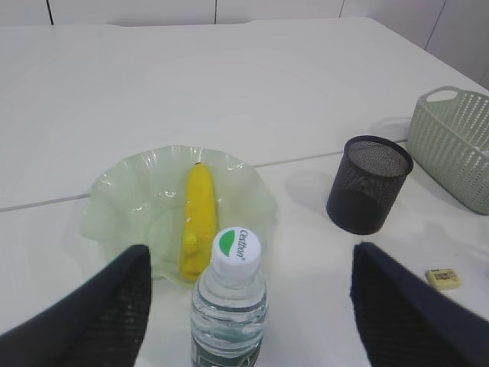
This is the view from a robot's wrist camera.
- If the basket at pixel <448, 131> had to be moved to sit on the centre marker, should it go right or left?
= left
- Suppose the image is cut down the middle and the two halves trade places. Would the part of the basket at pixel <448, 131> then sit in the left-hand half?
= yes
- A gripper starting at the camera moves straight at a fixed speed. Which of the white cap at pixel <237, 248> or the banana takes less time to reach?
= the white cap
